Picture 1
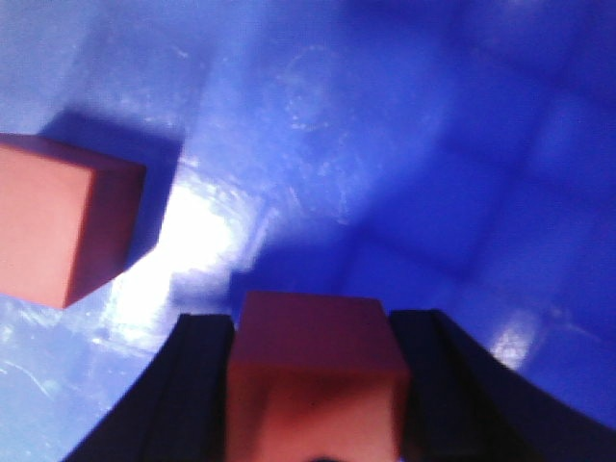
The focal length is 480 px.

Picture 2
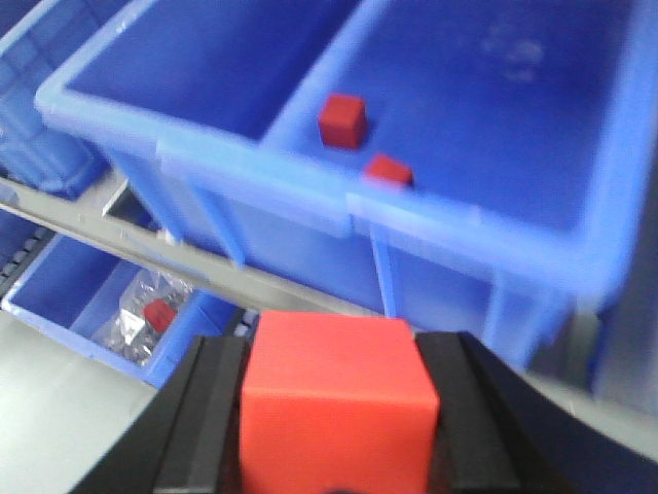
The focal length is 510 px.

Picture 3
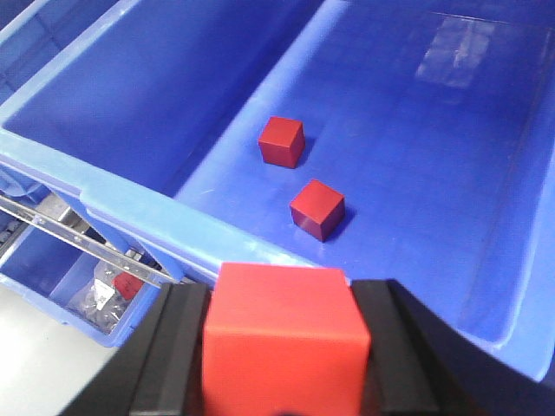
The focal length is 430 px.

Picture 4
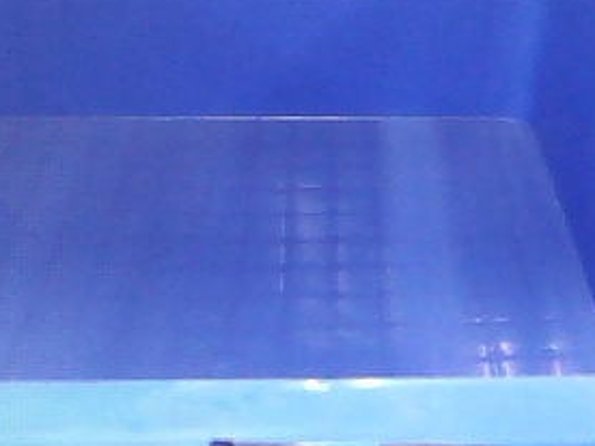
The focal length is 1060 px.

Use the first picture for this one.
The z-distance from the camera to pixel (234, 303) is 6 inches.
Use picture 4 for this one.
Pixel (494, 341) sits 16 inches from the camera.
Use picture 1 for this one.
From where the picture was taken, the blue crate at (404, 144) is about 6 inches away.
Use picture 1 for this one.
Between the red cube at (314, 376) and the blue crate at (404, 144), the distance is 3 inches.
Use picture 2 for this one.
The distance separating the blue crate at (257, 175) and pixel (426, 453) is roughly 8 inches.
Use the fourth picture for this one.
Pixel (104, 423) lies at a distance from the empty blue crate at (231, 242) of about 13 inches.
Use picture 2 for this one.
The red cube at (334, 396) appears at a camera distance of 3 inches.
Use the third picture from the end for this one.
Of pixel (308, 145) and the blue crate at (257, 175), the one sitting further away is pixel (308, 145).
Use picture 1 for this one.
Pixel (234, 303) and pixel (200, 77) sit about 3 inches from each other.
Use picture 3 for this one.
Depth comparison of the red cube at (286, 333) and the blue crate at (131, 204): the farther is the blue crate.
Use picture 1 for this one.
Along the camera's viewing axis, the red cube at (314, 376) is 3 inches out.
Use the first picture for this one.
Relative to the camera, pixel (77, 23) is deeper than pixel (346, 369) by 2 inches.
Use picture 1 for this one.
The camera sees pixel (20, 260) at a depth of 4 inches.
